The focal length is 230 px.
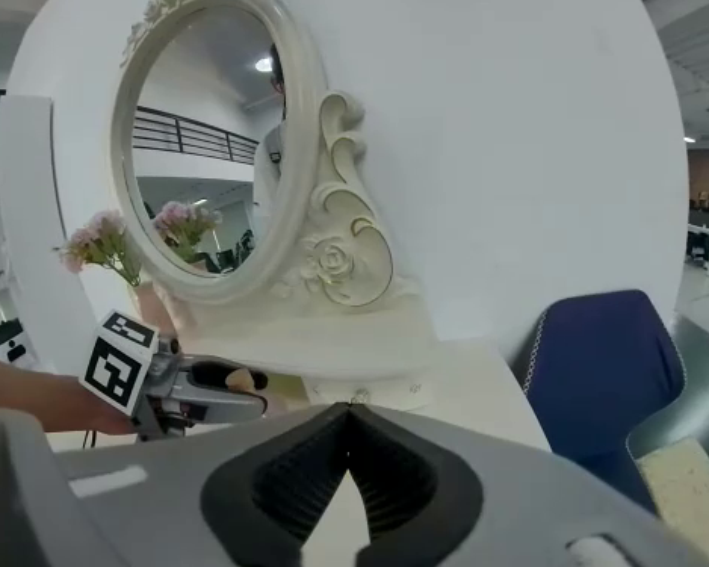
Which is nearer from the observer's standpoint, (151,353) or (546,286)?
(151,353)

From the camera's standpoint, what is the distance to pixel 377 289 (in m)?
0.338

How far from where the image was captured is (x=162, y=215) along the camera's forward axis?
0.443m

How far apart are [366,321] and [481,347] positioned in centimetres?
20.6

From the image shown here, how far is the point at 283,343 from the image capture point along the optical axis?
339 mm

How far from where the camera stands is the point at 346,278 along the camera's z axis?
1.109ft

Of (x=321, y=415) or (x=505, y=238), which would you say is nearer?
(x=321, y=415)

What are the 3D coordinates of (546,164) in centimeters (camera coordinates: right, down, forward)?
(27.9, -17.7, 25.7)

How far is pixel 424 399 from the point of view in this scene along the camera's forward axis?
10.24 inches

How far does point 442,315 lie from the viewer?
363 mm

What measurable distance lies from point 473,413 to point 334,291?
0.853 ft

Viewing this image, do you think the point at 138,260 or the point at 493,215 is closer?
the point at 493,215

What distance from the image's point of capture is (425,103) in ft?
0.828

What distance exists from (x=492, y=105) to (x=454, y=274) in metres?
0.250

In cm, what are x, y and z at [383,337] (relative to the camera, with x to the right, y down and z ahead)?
(4.0, 7.6, 31.2)

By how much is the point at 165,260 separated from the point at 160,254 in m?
0.021

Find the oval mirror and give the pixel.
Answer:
(207, 142)

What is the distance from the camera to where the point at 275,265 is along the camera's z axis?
0.356 metres
